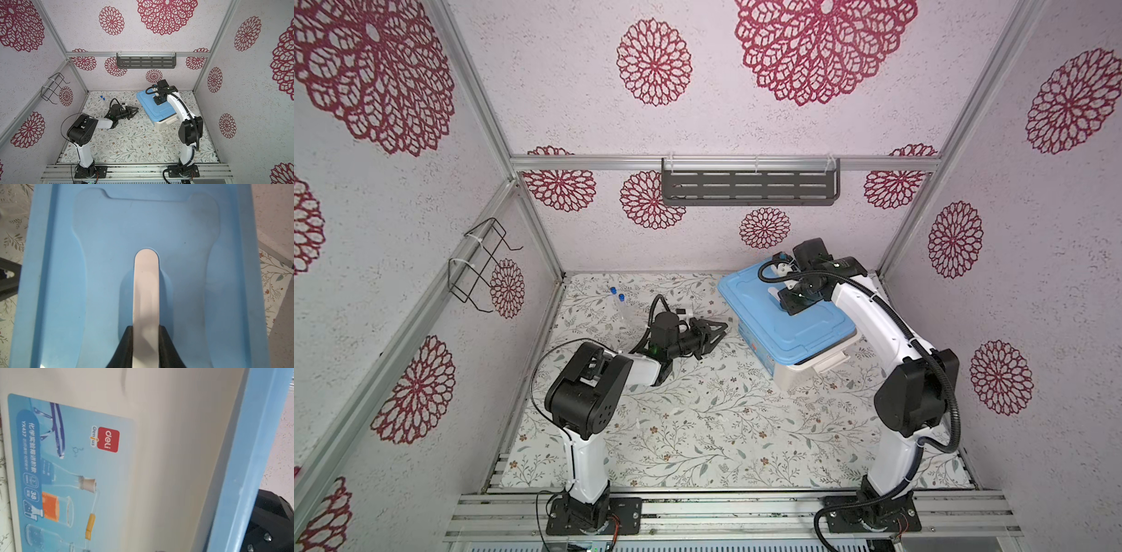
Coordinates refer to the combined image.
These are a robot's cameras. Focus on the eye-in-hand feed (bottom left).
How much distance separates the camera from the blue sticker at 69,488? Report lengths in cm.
Around 17.3 centimeters
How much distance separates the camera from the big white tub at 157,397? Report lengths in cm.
Around 13.0 centimeters
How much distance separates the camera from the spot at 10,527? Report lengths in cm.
Around 21.8 centimeters
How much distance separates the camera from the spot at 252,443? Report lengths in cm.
Around 10.1 centimeters
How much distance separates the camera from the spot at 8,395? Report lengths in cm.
Around 15.2 centimeters
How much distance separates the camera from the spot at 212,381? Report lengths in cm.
Around 11.8 centimeters
